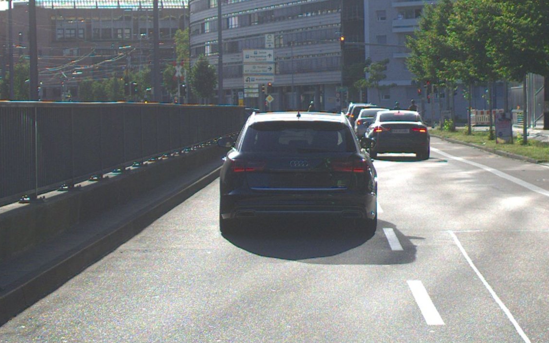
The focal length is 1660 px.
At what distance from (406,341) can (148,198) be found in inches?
486

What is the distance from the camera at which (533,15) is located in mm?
46450

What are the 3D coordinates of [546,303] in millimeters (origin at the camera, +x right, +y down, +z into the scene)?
(2053, 985, 12463)

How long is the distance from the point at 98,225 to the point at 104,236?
1.51 metres

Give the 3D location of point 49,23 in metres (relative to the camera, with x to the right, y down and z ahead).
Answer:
(-8.85, -5.78, 65.44)

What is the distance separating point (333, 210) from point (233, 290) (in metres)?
5.05

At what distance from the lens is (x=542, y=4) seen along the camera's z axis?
1799 inches

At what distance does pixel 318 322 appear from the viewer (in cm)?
1141

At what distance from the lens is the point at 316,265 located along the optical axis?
50.5 ft

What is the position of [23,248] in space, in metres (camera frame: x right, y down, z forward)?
(-2.19, 0.67, 14.63)

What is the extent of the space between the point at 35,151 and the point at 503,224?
6.48 meters

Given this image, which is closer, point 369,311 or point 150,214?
point 369,311

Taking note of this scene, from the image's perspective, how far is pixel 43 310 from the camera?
1199 cm

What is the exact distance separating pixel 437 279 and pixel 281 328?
340cm

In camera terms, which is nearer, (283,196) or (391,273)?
(391,273)

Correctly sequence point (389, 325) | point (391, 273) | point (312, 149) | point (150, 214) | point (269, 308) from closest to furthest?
point (389, 325), point (269, 308), point (391, 273), point (312, 149), point (150, 214)

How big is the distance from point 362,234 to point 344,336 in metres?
7.97

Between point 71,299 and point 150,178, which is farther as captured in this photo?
point 150,178

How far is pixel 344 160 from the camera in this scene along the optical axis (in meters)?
18.1

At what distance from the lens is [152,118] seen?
26.5 m

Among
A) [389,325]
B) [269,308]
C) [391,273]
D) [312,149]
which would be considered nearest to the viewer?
[389,325]

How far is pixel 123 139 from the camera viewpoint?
2298cm

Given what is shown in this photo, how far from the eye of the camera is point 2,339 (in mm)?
10543
